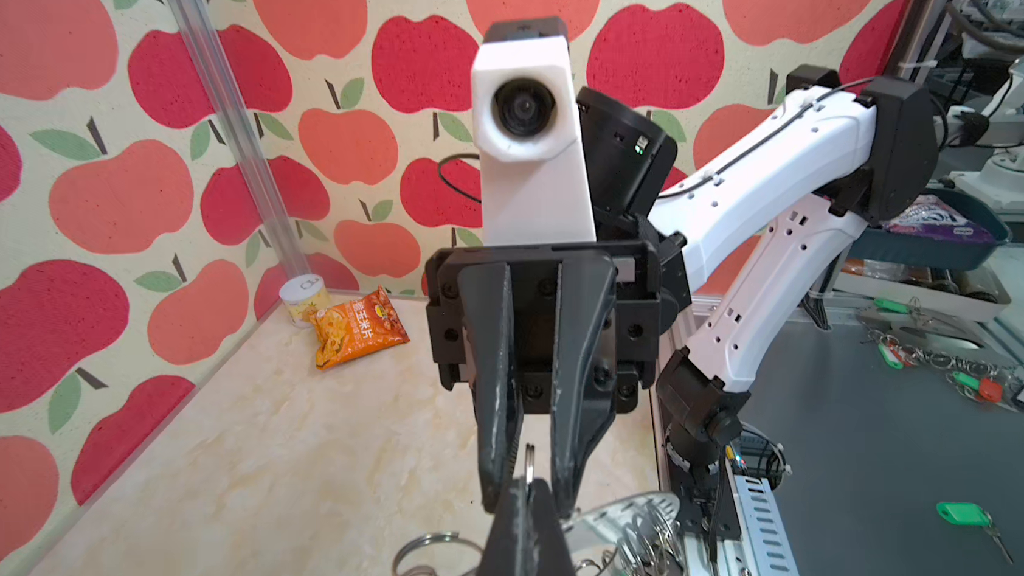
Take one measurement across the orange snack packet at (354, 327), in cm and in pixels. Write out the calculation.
True size ≈ 9.9 cm
Opposite edges: (346, 302), (363, 355)
Apparent size = √((363 - 346)² + (355 - 302)²) = 56 px
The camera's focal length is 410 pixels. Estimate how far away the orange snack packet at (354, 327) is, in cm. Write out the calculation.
Distance from the camera = focal length · true size / apparent size = 410 · 9.9 / 56 = 72.5 cm
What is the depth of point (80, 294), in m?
0.537
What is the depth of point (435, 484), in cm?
51.5
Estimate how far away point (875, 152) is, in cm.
32.2
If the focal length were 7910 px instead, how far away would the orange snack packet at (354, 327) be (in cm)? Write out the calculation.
Distance from the camera = focal length · true size / apparent size = 7910 · 9.9 / 56 = 1398.4 cm
